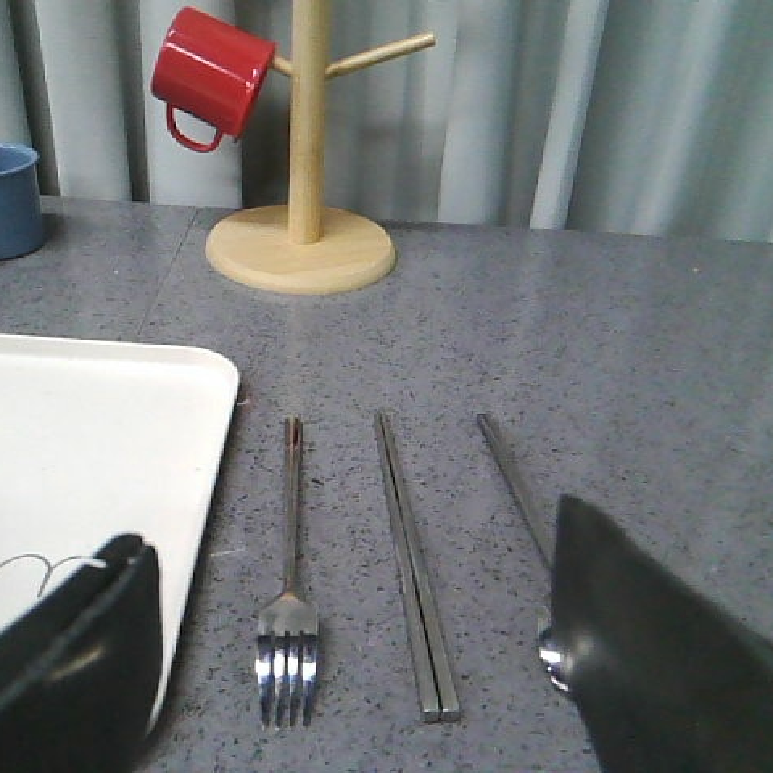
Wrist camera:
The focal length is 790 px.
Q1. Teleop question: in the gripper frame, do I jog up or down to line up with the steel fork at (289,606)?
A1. Down.

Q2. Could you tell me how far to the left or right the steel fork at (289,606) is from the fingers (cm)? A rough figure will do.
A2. Left 3 cm.

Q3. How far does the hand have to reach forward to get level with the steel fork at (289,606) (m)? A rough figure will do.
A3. 0.18 m.

